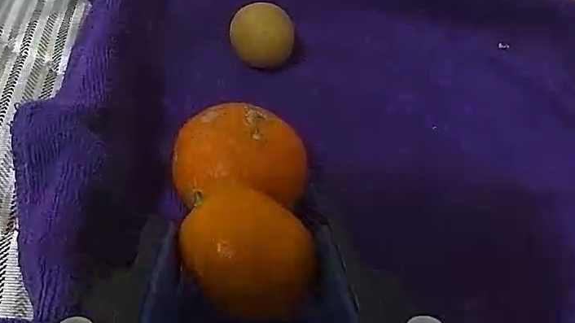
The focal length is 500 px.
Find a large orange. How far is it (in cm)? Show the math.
Location: (248, 146)
Edges: (173, 154), (306, 154)
Apparent size = 306 - 173 = 133 px
Real size ≈ 3.9 cm
Depth = focal length × real size / apparent size = 500 × 3.9 / 133 = 14.7 cm
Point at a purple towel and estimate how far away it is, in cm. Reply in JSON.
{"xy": [470, 160], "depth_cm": 19.3}
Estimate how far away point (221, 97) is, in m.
0.19
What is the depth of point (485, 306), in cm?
14.7
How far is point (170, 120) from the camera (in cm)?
17.9
